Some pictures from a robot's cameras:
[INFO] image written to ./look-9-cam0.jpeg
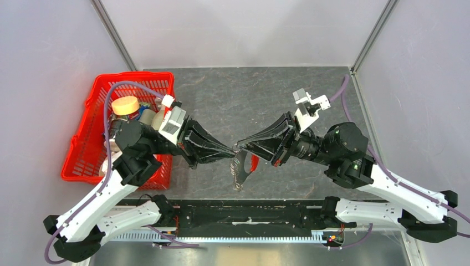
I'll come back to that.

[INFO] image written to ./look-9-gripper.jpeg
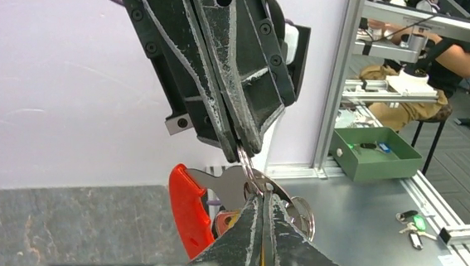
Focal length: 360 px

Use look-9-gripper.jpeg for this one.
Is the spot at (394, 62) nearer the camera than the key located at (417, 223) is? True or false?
False.

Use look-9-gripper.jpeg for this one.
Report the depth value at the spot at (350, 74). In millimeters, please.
1582 millimetres.

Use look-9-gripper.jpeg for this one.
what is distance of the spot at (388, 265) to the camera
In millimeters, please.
677 millimetres.

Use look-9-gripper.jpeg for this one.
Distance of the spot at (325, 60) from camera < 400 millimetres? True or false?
False.

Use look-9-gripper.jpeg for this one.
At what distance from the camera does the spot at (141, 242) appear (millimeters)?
708 millimetres.

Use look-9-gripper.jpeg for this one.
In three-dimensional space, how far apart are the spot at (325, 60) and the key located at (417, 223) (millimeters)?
432 millimetres.

